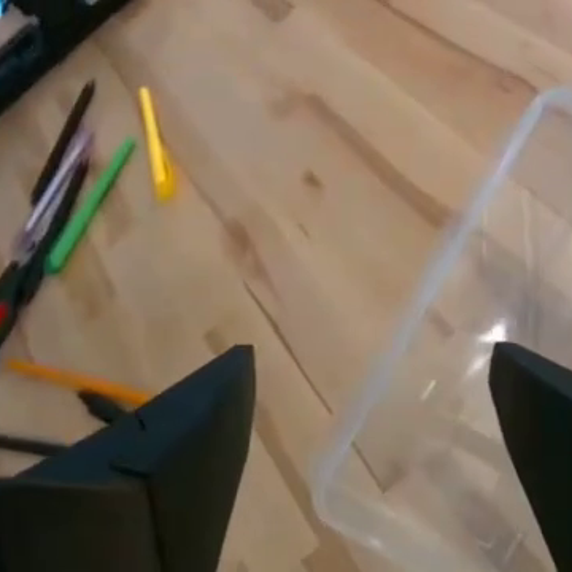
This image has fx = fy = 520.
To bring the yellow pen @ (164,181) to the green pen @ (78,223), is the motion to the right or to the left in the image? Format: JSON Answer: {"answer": "left"}
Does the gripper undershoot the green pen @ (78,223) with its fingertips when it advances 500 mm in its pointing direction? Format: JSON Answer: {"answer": false}
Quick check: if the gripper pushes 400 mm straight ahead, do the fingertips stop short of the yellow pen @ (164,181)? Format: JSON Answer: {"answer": false}
